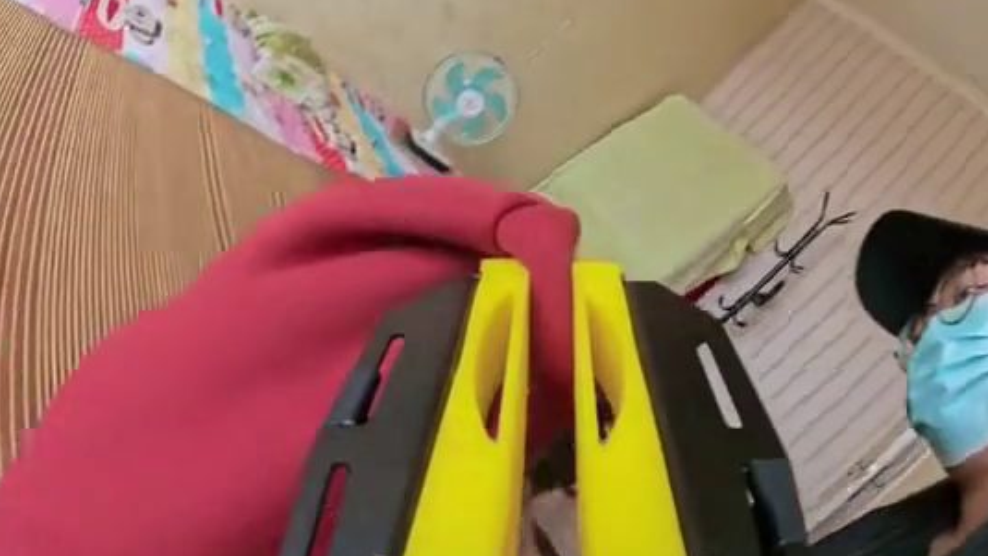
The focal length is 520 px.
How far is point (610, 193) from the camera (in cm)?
353.7
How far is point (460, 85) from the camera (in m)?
2.438
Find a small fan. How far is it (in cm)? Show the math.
Location: (469, 100)
Opposite edges: (468, 54), (468, 146)
Size in the image = 146 - 54 = 92 px
Physical size ~ 46.4 cm
Depth = focal length * physical size / size in the image = 520 * 46.4 / 92 = 262.3 cm
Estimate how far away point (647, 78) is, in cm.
344.4
